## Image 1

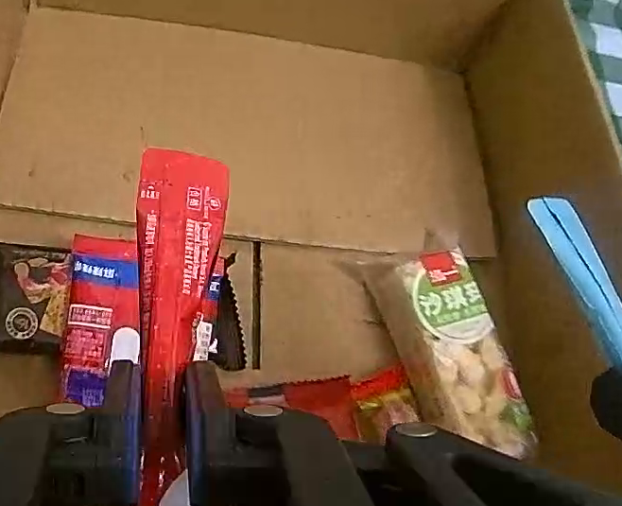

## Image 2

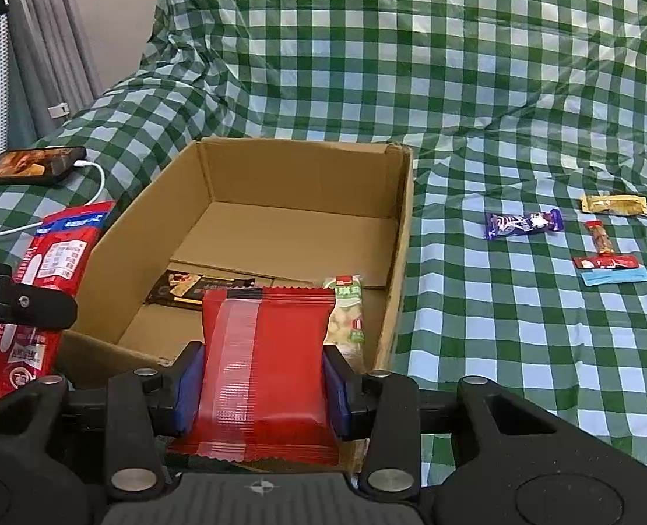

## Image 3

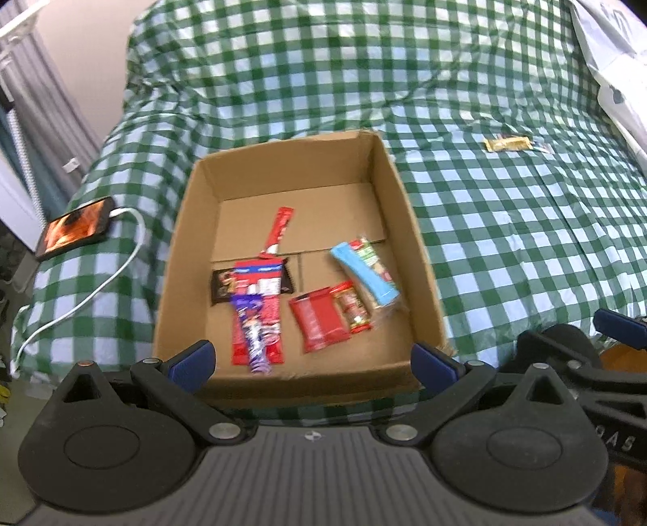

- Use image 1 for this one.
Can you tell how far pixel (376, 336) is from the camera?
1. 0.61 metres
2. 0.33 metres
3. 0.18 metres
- 2.
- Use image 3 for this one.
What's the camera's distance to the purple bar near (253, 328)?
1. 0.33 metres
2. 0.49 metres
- 1.
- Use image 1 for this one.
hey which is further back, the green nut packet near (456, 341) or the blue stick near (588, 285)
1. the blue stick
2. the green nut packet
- 2.
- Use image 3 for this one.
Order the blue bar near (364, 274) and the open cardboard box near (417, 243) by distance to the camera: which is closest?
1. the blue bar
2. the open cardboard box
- 2.
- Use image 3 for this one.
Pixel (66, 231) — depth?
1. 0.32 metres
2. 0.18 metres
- 1.
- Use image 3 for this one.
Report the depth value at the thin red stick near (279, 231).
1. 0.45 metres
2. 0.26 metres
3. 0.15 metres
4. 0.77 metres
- 1.
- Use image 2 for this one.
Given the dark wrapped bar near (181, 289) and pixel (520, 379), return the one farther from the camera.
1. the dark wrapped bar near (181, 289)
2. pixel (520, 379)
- 1.
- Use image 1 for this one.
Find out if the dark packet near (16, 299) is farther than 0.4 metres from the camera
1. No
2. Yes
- 1.
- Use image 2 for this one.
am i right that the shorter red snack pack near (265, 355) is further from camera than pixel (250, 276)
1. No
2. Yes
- 1.
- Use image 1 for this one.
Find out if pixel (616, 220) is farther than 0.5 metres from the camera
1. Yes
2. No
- 2.
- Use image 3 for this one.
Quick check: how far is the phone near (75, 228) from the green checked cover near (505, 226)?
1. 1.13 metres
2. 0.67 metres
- 2.
